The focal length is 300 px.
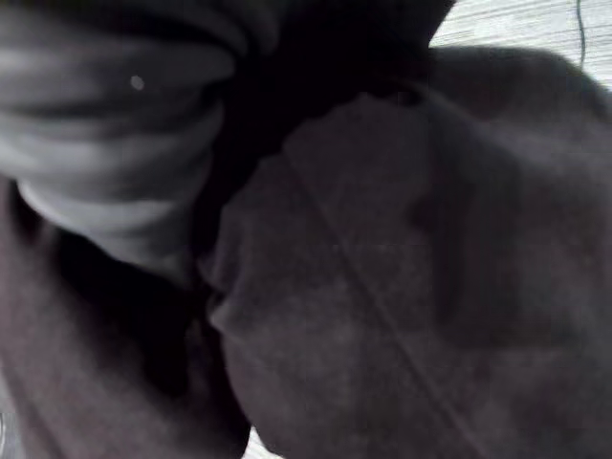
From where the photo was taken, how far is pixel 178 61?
1.98 inches

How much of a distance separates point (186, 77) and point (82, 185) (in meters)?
0.028

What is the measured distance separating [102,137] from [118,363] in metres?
0.050

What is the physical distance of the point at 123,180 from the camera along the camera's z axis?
5.8 cm

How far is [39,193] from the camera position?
0.197 ft

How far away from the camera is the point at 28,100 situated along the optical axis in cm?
4.8

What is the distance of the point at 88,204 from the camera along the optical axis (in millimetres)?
61

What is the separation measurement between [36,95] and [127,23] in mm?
19

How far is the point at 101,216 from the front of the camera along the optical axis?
6.2 centimetres

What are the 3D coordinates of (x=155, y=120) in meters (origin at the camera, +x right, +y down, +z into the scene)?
(-0.026, -0.023, 0.055)

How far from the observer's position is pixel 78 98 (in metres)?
0.046

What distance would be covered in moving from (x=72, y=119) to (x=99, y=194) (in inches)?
0.57

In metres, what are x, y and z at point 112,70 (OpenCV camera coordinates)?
(-0.028, -0.027, 0.046)

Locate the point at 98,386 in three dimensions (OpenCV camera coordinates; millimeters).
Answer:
(-47, 33, 71)

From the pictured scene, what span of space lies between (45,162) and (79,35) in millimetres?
22

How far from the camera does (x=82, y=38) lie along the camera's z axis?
0.046m

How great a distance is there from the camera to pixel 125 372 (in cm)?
6.9
